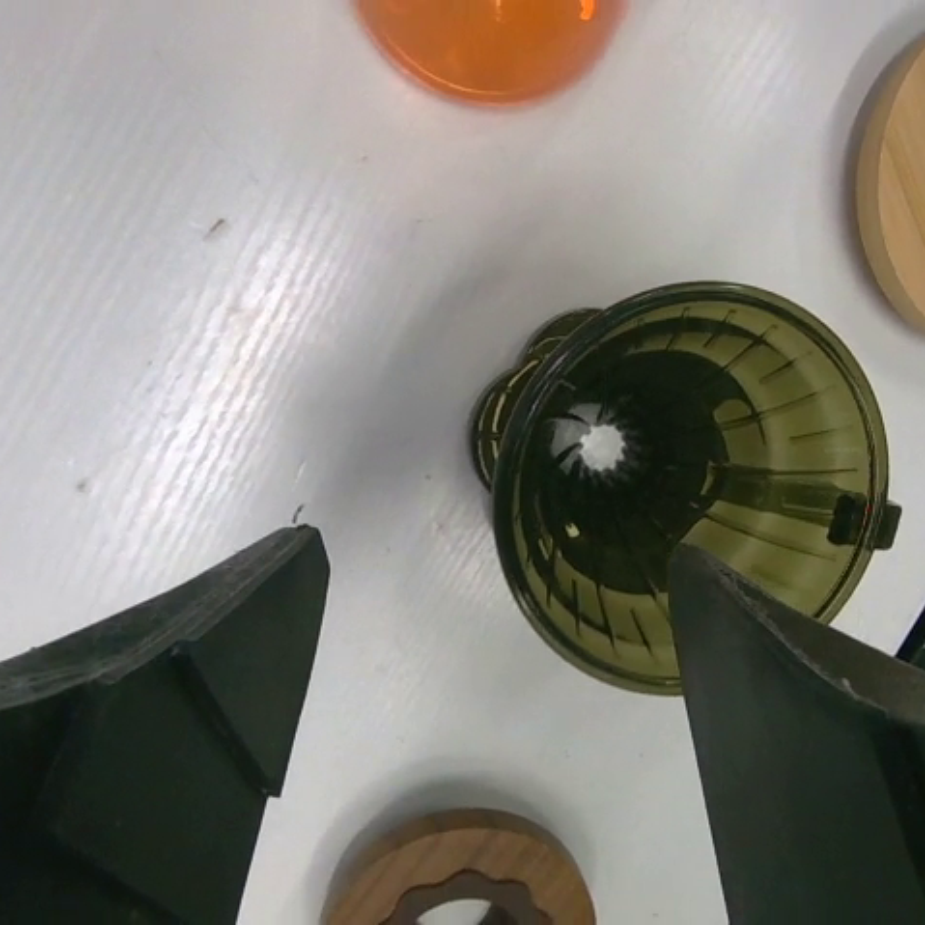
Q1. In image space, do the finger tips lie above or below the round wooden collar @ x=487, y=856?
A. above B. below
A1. A

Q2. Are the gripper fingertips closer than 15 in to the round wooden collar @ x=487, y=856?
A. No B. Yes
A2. B

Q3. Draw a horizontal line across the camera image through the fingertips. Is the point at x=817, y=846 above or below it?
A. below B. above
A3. A

